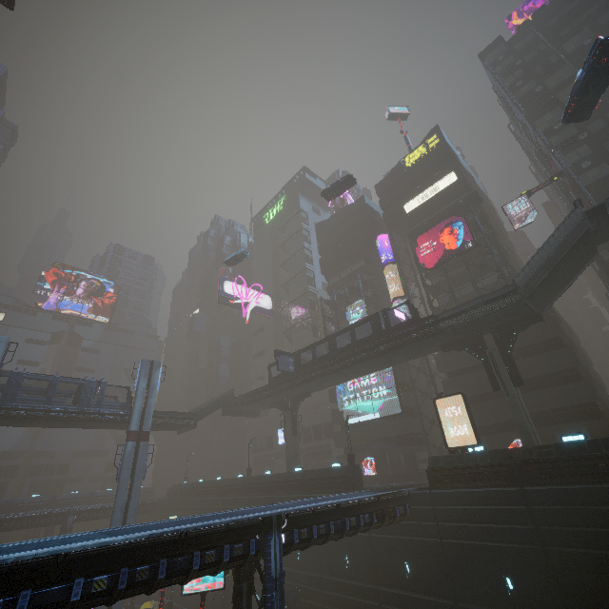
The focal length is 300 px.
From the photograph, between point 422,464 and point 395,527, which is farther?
point 422,464

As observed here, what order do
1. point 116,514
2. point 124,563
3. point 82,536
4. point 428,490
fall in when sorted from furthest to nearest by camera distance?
point 116,514, point 428,490, point 82,536, point 124,563

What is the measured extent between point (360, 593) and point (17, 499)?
205ft

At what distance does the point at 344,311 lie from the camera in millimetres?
49312

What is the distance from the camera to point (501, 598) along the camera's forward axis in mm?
17656

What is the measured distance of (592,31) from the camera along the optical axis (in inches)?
1310

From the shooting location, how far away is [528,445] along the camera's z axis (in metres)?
20.8

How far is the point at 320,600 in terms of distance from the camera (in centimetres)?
2577

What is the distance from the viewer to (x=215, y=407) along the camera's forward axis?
4169 centimetres

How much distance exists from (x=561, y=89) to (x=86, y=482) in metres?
118

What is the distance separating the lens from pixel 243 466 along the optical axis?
6712 cm

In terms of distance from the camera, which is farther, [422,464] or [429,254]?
[429,254]

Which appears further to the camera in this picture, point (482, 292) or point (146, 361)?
point (146, 361)

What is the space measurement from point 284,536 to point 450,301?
31013 mm

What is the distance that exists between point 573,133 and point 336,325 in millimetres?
34054

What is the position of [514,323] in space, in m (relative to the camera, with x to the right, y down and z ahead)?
(16.67, 1.47, 24.19)

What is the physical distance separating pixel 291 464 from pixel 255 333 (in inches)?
1633

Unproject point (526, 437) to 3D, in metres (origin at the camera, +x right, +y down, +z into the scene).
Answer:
(15.35, 9.17, 21.03)

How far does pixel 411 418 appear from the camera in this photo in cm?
3612

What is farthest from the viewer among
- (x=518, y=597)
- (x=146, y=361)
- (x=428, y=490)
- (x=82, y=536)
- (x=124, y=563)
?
(x=146, y=361)

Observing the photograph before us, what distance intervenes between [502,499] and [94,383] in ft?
125

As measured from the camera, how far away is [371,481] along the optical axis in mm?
36750

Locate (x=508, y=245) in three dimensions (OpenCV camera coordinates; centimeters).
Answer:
(2759, -791, 4116)
